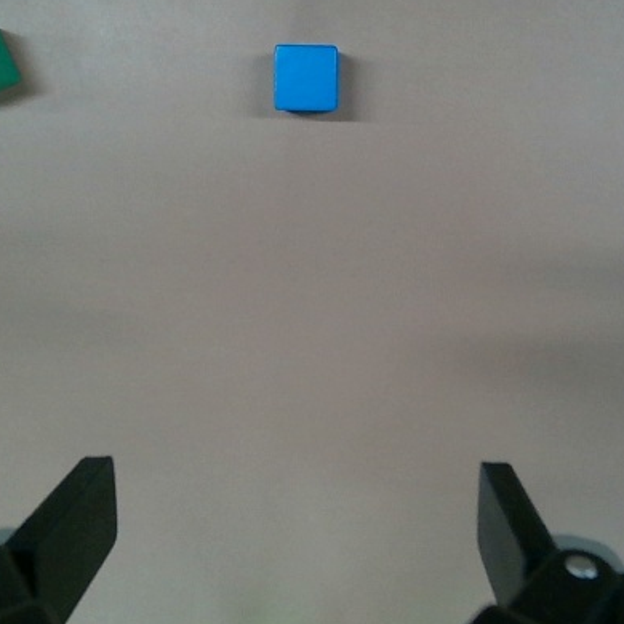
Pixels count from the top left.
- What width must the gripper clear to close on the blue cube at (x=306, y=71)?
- That'd be about 0.048 metres.
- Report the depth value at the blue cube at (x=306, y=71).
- About 0.476 metres.
